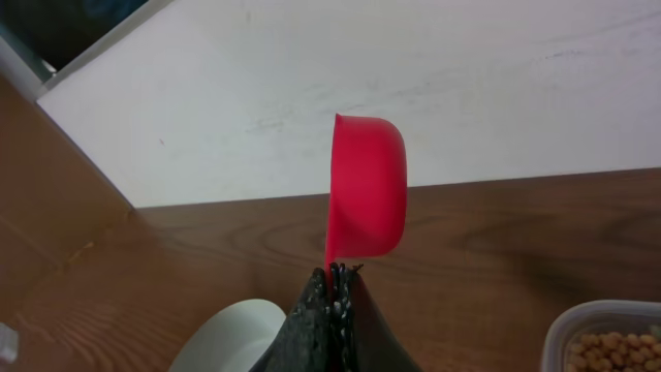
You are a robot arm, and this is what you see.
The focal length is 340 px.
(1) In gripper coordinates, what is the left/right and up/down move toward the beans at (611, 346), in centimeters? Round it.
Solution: Right by 16 centimeters, down by 9 centimeters
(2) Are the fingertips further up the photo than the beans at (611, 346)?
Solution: Yes
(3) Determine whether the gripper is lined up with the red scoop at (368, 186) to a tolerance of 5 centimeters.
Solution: Yes
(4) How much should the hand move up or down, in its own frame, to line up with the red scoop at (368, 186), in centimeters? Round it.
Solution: Up by 3 centimeters
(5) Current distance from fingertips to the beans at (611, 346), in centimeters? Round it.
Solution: ~20 centimeters
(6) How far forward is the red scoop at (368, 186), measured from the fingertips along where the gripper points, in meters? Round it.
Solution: ~0.02 meters
